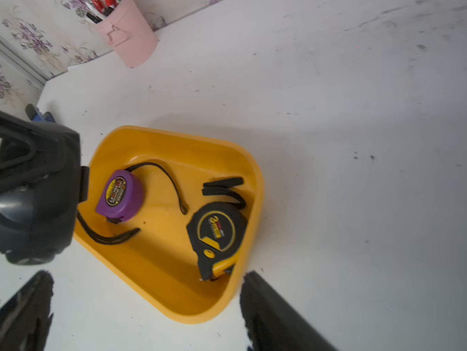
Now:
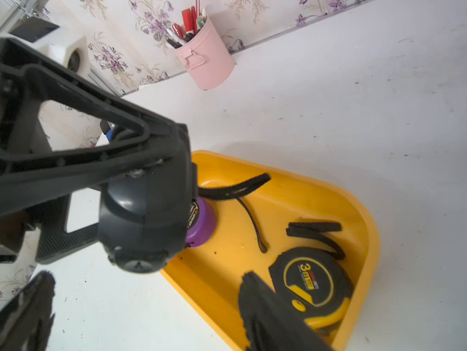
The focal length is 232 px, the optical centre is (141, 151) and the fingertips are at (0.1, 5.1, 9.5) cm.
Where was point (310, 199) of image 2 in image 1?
[219, 159]
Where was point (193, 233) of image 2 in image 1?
[121, 208]
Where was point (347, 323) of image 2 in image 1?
[240, 261]
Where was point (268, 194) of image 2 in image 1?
[187, 160]
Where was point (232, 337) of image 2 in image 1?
[158, 298]
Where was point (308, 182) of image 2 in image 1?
[217, 145]
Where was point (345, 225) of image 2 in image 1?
[246, 178]
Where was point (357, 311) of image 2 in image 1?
[249, 249]
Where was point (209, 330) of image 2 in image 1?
[141, 296]
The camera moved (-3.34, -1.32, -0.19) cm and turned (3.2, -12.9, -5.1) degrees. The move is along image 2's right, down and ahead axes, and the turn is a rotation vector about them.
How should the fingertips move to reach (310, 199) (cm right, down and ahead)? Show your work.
In image 1: (219, 159)
Lens distortion: small
Corrected for the turn = (219, 159) rotated by (-3.2, 12.9, 5.1) degrees = (282, 184)
Parallax in x = 282 − 310 = -28 px
Pixels from centre = 282 − 141 = 141 px
Depth = (focal length × move right − pixels from centre × move ahead) / parallax = (232 × (-3.34) − 141 × (-0.19)) / (-28) = (-774.88 − (-26.79)) / (-28) = -748.09 / (-28) = 26.7 cm
Right of the camera ≈ 19.4 cm
Down from the camera ≈ 5.1 cm
From the fingertips = (right, down, depth) − fingertips = (19.4, 5.1, 26.7) − (0.1, 5.1, 9.5) = (19.3, 0.0, 17.2) cm
Between the fingers? no
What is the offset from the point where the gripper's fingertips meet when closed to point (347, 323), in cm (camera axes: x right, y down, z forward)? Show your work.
In image 1: (240, 261)
Lens distortion: small
Corrected for the turn = (240, 261) rotated by (-3.2, 12.9, 5.1) degrees = (301, 306)
Parallax in x = 301 − 347 = -46 px
Pixels from centre = 301 − 141 = 160 px
Depth = (focal length × move right − pixels from centre × move ahead) / parallax = (232 × (-3.34) − 160 × (-0.19)) / (-46) = (-774.88 − (-30.4)) / (-46) = -744.48 / (-46) = 16.2 cm
Right of the camera ≈ 14.4 cm
Down from the camera ≈ 11.2 cm
From the fingertips = (right, down, depth) − fingertips = (14.4, 11.2, 16.2) − (0.1, 5.1, 9.5) = (14.3, 6.1, 6.7) cm
Between the fingers? no
